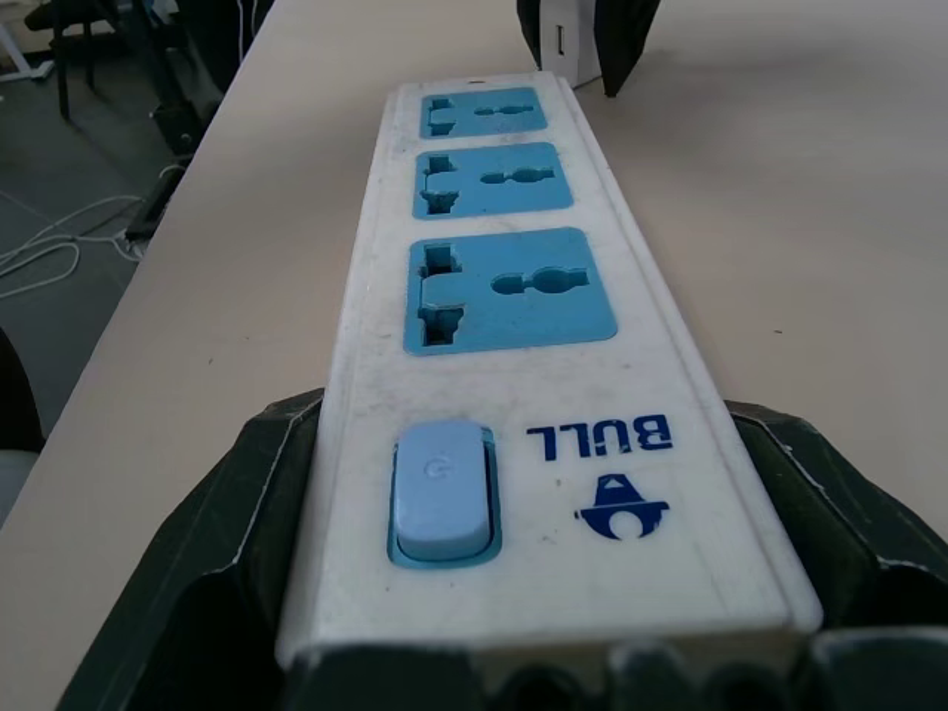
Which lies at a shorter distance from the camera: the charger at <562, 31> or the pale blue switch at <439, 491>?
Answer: The pale blue switch.
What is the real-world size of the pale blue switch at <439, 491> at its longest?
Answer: 1.6 cm.
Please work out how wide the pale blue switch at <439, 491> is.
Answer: 1.0 cm.
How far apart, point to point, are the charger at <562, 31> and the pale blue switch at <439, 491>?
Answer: 21.4 cm.
